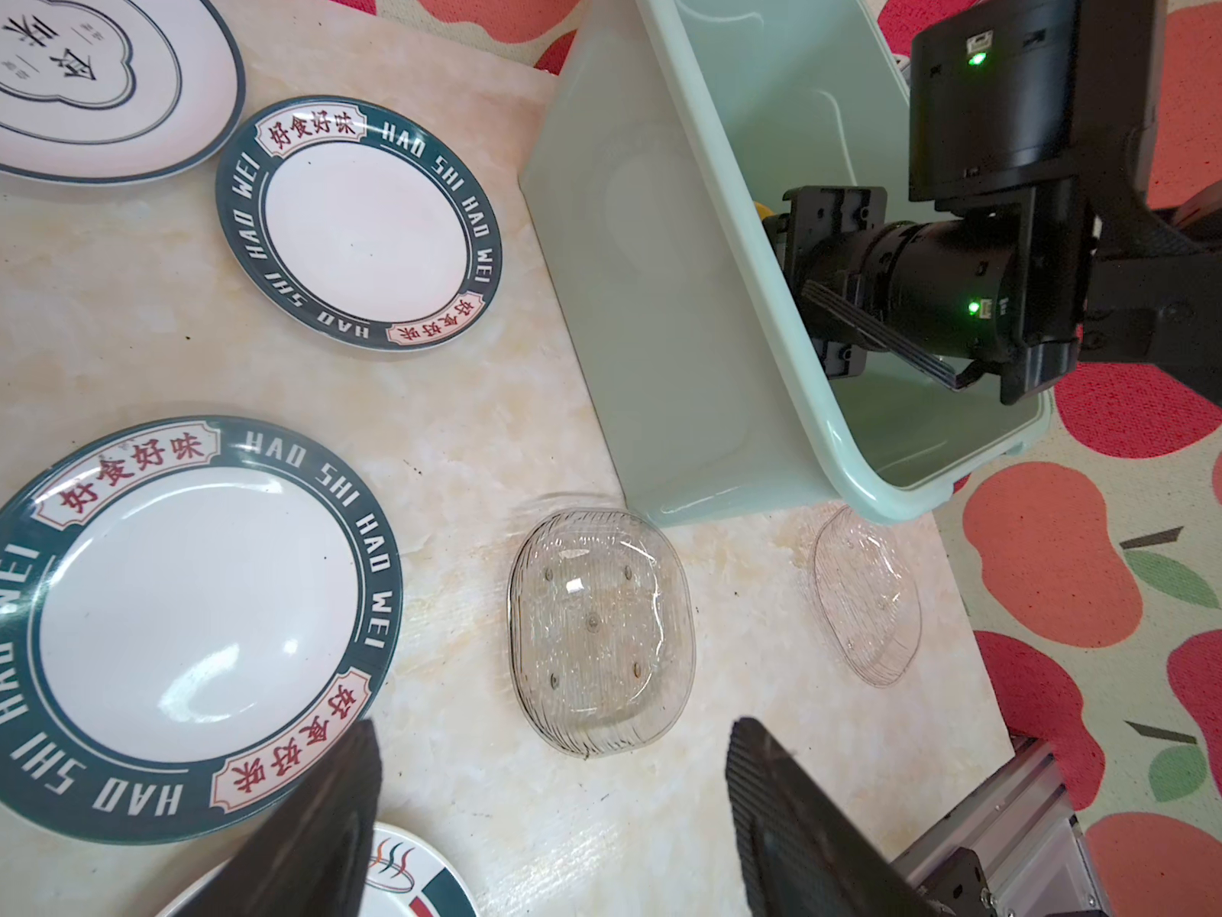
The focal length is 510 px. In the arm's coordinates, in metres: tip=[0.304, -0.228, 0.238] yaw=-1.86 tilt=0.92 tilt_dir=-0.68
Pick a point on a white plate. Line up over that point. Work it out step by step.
White plate: pixel (56, 90)
Where the gripper would land: (374, 688)
Offset right in the image ≈ -0.205 m
Offset up in the image ≈ 0.295 m
Image right, in the arm's axes = (cos(yaw), sin(yaw)) = (cos(-1.86), sin(-1.86)) = (-0.285, -0.958)
Image up, in the arm's axes = (-sin(yaw), cos(yaw)) = (0.958, -0.285)
Move = offset right × image right + offset up × image up = -0.205 × (-0.285, -0.958) + 0.295 × (0.958, -0.285) = (0.341, 0.112) m
New position = tip + move = (0.304, -0.228) + (0.341, 0.112) = (0.645, -0.116) m
Distance to move = √(0.341² + 0.112²) = 0.359 m
Lined up before the move (within 0.02 m)? 0.359 ≥ 0.02, so no
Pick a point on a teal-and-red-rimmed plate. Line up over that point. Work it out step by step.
Teal-and-red-rimmed plate: pixel (173, 613)
Where the gripper would land: (374, 688)
Offset right in the image ≈ -0.097 m
Offset up in the image ≈ 0.034 m
Image right, in the arm's axes = (cos(yaw), sin(yaw)) = (cos(-1.86), sin(-1.86)) = (-0.285, -0.958)
Image up, in the arm's axes = (-sin(yaw), cos(yaw)) = (0.958, -0.285)
Move = offset right × image right + offset up × image up = -0.097 × (-0.285, -0.958) + 0.034 × (0.958, -0.285) = (0.060, 0.083) m
New position = tip + move = (0.304, -0.228) + (0.060, 0.083) = (0.364, -0.145) m
Distance to move = √(0.060² + 0.083²) = 0.102 m
Lined up before the move (within 0.02 m)? 0.102 ≥ 0.02, so no
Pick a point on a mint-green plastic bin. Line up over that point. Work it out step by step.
Mint-green plastic bin: pixel (662, 240)
Where the gripper would land: (374, 688)
Offset right in the image ≈ 0.122 m
Offset up in the image ≈ 0.230 m
Image right, in the arm's axes = (cos(yaw), sin(yaw)) = (cos(-1.86), sin(-1.86)) = (-0.285, -0.958)
Image up, in the arm's axes = (-sin(yaw), cos(yaw)) = (0.958, -0.285)
Move = offset right × image right + offset up × image up = 0.122 × (-0.285, -0.958) + 0.230 × (0.958, -0.285) = (0.186, -0.182) m
New position = tip + move = (0.304, -0.228) + (0.186, -0.182) = (0.490, -0.410) m
Distance to move = √(0.186² + (-0.182)²) = 0.260 m
Lined up before the move (within 0.02 m)? 0.260 ≥ 0.02, so no
